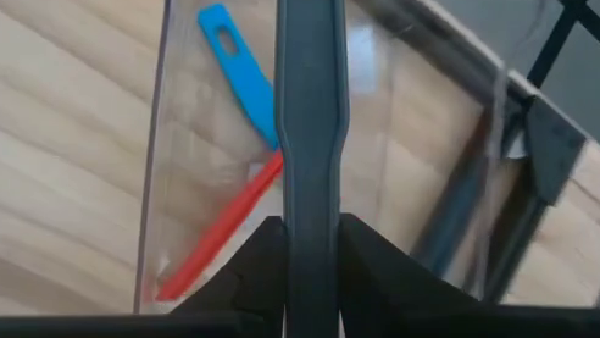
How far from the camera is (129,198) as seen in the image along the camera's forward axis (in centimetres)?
22.6

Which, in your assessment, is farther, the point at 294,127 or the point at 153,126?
the point at 153,126

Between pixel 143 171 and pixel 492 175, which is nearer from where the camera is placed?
pixel 143 171

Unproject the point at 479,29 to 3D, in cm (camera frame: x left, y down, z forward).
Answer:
(-12.3, -9.6, 27.9)

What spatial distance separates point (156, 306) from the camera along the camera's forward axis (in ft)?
0.763

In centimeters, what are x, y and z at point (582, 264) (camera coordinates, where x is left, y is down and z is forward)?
(-23.9, 8.1, 35.3)

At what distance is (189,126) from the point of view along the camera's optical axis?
23.5 cm

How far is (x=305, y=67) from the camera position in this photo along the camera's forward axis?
4.08 inches

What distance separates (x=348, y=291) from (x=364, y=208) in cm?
19.5

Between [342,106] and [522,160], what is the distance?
0.254m

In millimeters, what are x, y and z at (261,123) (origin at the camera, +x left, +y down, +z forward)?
(24, -28, 240)

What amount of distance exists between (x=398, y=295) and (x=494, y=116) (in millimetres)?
274

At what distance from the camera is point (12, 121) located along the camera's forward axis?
0.203m

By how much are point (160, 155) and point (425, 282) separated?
0.637 feet

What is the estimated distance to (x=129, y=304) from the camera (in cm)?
22.9

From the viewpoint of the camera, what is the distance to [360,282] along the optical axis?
0.254 feet

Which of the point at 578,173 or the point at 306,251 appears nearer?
the point at 306,251

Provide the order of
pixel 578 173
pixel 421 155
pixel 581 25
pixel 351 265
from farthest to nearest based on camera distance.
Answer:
pixel 581 25, pixel 578 173, pixel 421 155, pixel 351 265

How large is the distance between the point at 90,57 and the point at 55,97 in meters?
0.029

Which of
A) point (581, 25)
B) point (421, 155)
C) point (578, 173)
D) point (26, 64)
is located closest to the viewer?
point (26, 64)

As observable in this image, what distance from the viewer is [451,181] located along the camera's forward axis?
0.987 ft

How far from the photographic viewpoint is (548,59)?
1462mm

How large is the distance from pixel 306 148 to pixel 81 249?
0.182 metres
